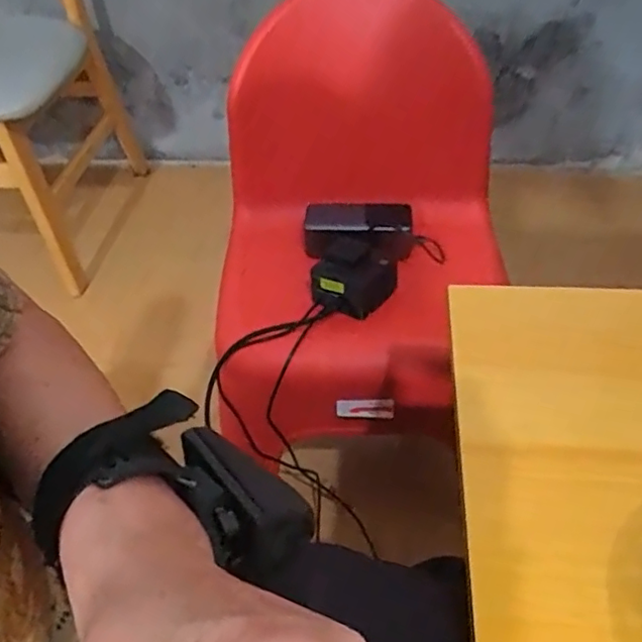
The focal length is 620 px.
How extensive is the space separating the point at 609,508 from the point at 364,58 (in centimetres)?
64.7

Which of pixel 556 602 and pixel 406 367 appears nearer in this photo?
pixel 556 602

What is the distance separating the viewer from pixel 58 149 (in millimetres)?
1412

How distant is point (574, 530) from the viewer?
30.9 centimetres

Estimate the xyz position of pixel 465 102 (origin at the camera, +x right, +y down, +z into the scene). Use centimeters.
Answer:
(17.4, -26.3, 74.3)

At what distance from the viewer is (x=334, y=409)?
676mm

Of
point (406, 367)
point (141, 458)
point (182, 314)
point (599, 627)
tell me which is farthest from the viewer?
point (182, 314)

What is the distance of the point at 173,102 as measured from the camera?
1.355 m

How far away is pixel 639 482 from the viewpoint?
1.071ft

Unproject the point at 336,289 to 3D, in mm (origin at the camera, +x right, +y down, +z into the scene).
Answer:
(17, -35, 672)

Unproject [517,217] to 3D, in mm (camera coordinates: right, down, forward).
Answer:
(431, -227, 1356)

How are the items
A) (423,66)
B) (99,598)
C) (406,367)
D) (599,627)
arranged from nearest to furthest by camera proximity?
(99,598) → (599,627) → (406,367) → (423,66)

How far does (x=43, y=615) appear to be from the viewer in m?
0.257

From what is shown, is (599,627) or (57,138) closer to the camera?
(599,627)

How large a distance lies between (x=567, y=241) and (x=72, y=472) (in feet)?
4.263

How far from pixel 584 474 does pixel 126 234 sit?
1.274m

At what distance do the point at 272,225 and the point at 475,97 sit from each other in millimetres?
291

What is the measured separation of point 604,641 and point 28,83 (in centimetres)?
133.9

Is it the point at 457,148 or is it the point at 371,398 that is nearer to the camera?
the point at 371,398

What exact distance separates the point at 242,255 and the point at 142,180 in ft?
2.653

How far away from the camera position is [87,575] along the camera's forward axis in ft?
0.606

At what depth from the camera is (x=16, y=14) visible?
1159 mm

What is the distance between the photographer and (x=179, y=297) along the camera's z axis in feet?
4.441
